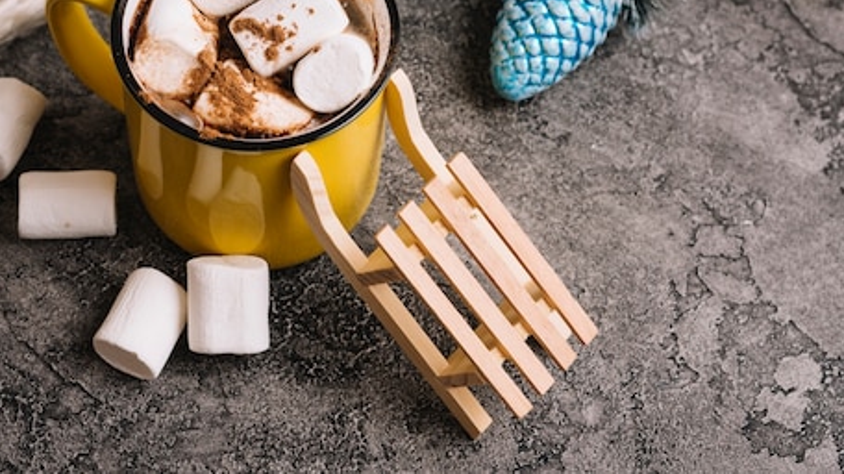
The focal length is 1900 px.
estimated depth of the wooden toy sled seen at (463, 267): 57.0 cm
the wooden toy sled seen at (463, 267) - width: 5.1 cm
estimated 3D distance, the yellow mug seen at (228, 165) to the wooden toy sled seen at (463, 267): 7.6 cm
